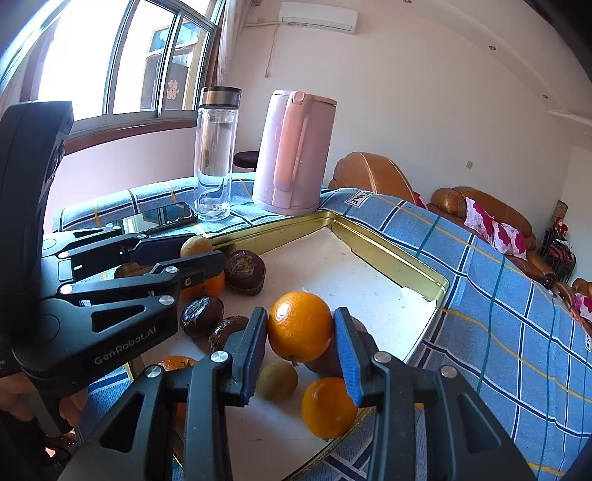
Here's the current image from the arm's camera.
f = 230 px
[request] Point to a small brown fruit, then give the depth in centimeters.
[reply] (278, 381), 12.7cm
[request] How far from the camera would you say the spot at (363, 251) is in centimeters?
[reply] 29.6cm
